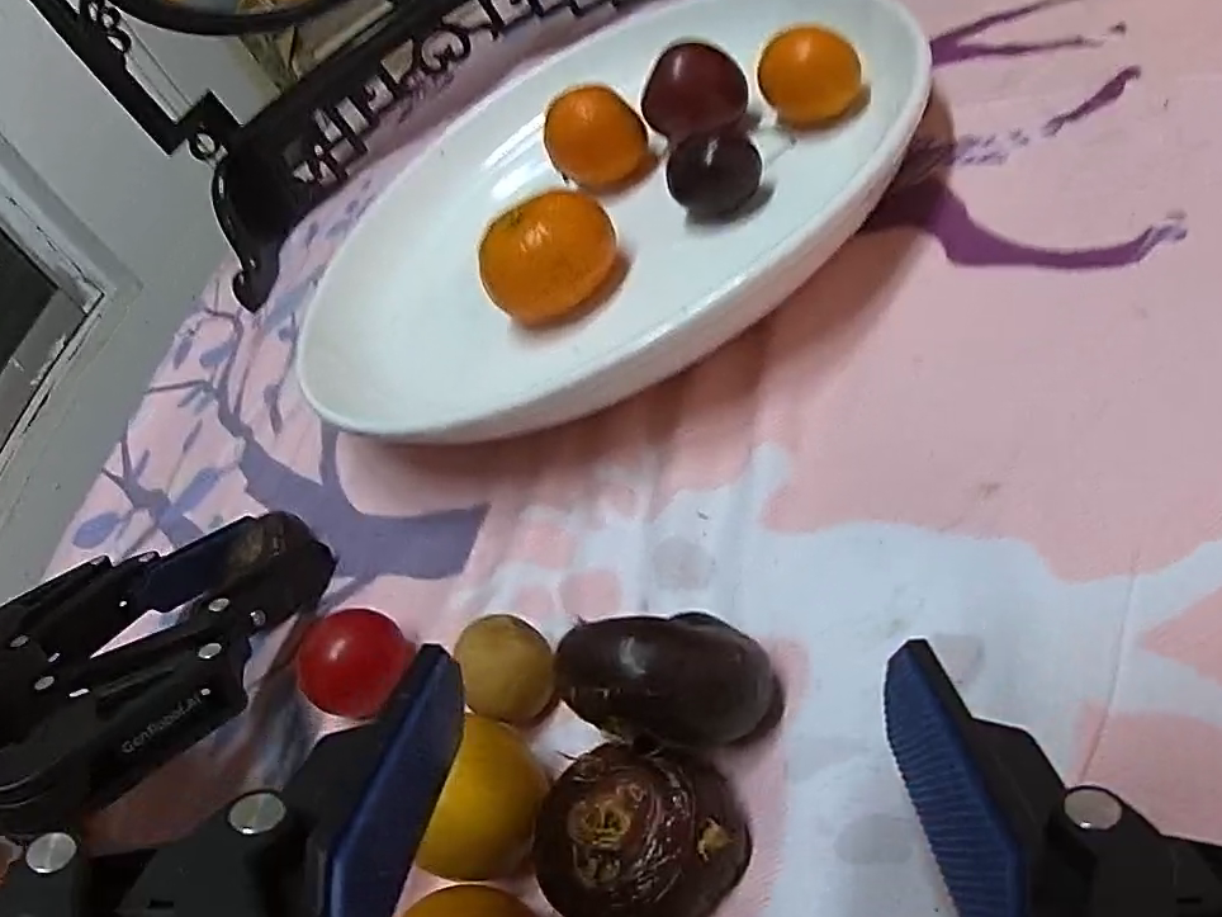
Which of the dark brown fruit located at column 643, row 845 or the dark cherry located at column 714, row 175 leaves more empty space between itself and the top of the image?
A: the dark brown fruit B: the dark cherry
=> A
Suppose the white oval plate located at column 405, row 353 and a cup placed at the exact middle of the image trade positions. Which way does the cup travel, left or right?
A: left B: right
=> A
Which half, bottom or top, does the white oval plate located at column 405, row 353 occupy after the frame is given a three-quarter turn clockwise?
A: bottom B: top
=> A
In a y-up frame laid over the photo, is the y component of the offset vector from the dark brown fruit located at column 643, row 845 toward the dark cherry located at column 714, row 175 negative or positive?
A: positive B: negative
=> A
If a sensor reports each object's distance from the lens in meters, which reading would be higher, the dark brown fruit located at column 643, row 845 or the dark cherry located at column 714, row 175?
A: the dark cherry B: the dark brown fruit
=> A
